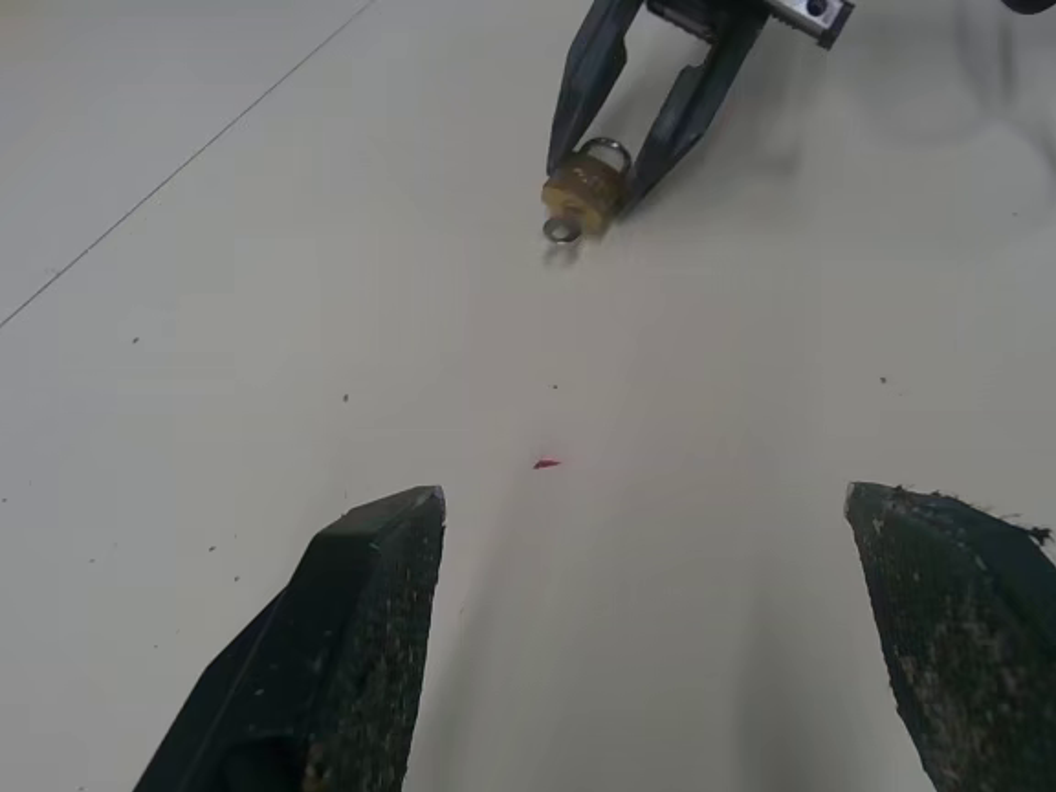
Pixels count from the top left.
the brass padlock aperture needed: 3 centimetres
